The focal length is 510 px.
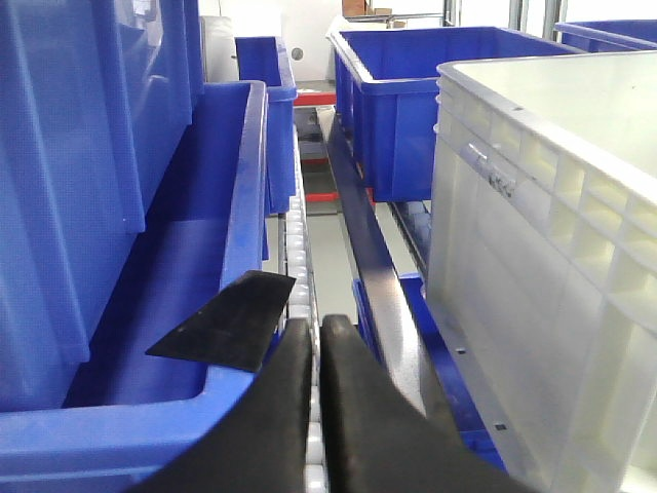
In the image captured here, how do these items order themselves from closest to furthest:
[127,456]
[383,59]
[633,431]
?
[127,456] → [633,431] → [383,59]

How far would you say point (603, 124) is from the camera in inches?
17.87

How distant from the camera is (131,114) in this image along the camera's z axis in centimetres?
30.9

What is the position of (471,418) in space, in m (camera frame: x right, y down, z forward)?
(0.116, 0.145, 0.385)

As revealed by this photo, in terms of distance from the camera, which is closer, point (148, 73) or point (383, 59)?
point (148, 73)

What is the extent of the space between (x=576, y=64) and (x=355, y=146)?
1.255 feet

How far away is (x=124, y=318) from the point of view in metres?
0.456

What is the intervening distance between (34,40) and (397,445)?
19.7 cm

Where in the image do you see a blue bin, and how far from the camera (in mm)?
[134,205], 313 mm

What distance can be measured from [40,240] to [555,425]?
10.63 inches

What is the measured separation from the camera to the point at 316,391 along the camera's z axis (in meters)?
0.111

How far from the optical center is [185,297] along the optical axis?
0.477 m

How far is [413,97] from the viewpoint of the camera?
60.5 cm

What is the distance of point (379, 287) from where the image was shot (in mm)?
479

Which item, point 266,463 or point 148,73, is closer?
point 266,463

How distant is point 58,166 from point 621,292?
9.43 inches

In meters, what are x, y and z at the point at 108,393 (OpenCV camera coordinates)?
(-0.155, 0.125, 0.379)

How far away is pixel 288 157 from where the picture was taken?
0.665m
